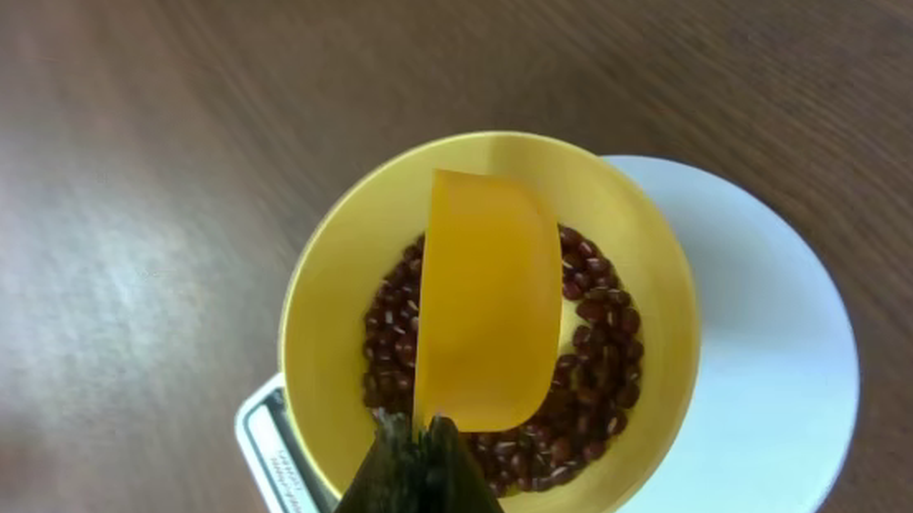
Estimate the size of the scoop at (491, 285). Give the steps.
Physical span ≈ 5.7 cm
Edge pixels: (482, 430), (498, 177)
Span in the image = √((498 - 482)² + (430 - 177)²) = 254 px
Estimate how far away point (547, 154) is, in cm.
16.5
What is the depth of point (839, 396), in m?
0.16
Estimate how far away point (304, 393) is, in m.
0.17
